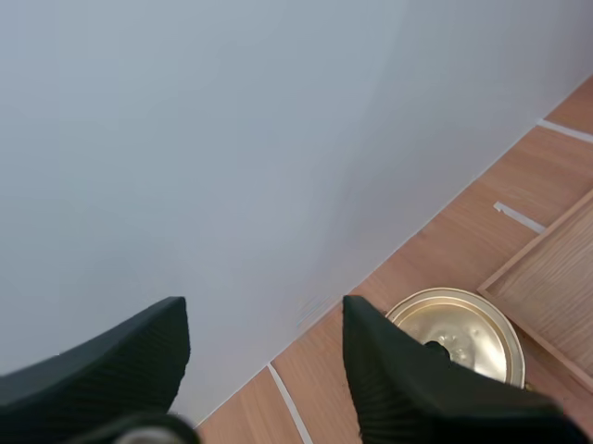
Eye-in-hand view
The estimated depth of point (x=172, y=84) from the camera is 32.4 centimeters.
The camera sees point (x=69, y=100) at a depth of 29.6 centimeters.
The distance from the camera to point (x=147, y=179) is 35.9 centimeters.
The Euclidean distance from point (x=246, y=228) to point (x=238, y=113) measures 14.5 centimeters.
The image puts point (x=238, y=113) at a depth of 36.6 centimeters.
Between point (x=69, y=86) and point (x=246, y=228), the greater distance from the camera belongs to point (x=246, y=228).
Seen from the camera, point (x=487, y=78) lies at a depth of 50.0 centimeters.
